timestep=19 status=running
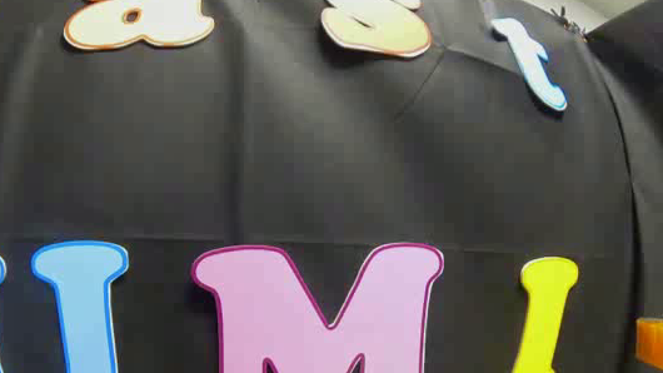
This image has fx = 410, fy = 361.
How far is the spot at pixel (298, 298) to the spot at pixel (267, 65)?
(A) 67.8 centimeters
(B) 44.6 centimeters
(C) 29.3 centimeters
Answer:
C
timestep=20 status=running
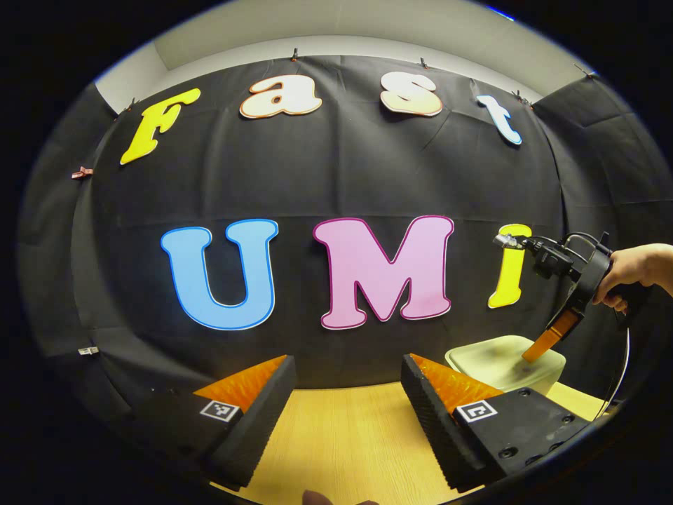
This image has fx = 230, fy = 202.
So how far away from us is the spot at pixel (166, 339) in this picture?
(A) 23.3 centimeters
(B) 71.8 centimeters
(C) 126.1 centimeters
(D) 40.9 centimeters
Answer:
D
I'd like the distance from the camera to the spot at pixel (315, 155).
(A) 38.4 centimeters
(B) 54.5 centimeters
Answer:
A
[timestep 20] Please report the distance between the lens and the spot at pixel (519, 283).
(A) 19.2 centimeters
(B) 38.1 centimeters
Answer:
B
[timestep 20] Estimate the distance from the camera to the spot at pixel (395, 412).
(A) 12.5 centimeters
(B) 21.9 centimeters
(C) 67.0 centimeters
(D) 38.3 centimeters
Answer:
D
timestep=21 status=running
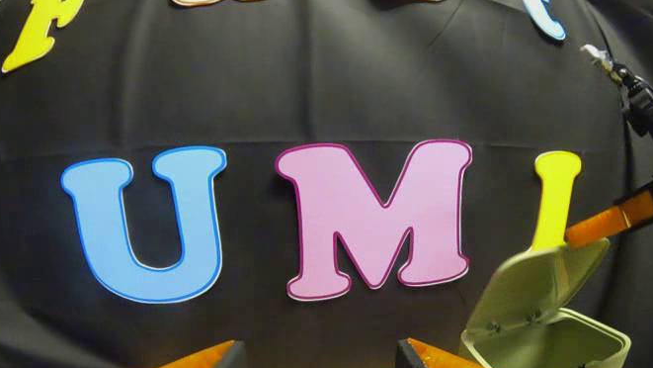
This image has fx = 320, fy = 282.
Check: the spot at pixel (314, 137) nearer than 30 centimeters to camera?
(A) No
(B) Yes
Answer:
A
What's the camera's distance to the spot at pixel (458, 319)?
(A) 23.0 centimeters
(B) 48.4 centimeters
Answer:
B
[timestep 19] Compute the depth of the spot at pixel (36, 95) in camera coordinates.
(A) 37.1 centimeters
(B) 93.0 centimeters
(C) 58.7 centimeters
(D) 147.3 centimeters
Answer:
A
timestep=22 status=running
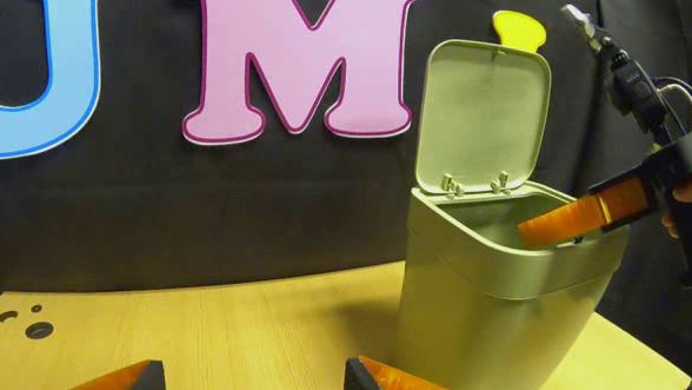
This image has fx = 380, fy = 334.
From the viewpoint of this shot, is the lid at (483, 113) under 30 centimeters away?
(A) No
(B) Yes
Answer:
A
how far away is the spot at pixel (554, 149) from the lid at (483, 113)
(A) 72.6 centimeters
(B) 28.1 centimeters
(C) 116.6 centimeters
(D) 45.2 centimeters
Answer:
B
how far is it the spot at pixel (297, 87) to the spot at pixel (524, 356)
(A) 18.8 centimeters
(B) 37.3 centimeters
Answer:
B
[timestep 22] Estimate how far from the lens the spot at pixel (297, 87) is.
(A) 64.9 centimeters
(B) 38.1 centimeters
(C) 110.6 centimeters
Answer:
B
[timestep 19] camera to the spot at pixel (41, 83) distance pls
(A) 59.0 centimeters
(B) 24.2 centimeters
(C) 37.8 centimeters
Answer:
C
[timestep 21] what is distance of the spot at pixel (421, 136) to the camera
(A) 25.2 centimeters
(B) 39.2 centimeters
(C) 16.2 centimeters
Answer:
B
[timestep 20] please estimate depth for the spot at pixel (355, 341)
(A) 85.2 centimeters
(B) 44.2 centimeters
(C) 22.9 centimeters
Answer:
B
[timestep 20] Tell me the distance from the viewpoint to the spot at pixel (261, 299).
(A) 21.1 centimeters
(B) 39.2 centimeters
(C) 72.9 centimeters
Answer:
B
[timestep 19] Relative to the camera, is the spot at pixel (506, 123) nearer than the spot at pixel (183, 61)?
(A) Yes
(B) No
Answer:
B
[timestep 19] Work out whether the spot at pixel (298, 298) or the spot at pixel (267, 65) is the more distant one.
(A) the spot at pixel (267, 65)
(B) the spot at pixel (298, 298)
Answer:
A
